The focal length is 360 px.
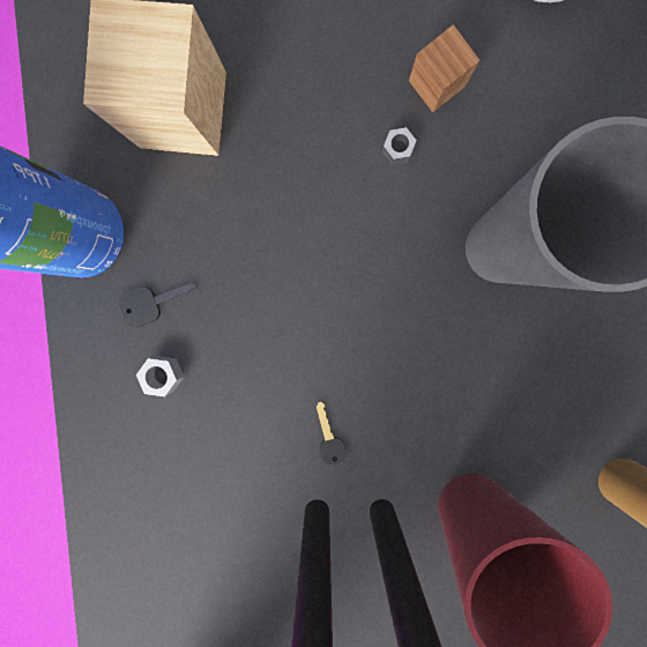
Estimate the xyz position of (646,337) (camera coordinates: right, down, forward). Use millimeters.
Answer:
(227, 10, 257)

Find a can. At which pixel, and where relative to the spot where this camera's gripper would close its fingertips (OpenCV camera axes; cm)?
(54, 222), offset (-16.1, -13.3, 5.4)

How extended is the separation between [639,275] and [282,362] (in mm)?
207

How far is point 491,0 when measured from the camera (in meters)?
0.251

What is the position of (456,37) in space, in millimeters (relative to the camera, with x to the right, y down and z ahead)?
(83, -178, 227)

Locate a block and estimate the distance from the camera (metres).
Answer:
(443,68), 0.228 metres

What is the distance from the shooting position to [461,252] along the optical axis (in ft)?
0.853

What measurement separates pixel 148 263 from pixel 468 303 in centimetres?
23.7

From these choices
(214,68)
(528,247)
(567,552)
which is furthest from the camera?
(214,68)

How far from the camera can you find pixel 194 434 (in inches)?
10.88

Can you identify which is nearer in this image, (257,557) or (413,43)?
(413,43)

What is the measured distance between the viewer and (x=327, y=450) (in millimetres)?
269

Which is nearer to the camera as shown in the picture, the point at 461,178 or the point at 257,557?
the point at 461,178

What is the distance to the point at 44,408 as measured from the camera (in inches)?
48.81

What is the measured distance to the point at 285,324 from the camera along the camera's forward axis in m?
0.269

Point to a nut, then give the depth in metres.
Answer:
(150,378), 0.270 metres

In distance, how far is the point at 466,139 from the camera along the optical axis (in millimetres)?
256

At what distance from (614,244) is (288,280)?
19.3 cm

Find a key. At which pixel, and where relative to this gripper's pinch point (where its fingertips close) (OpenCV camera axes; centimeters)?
(331, 443), offset (-0.5, 1.1, 11.9)

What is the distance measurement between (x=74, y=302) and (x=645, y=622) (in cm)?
48.5

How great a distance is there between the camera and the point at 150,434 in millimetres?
278

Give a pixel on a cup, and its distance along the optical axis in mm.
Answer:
(520, 578), 227 mm
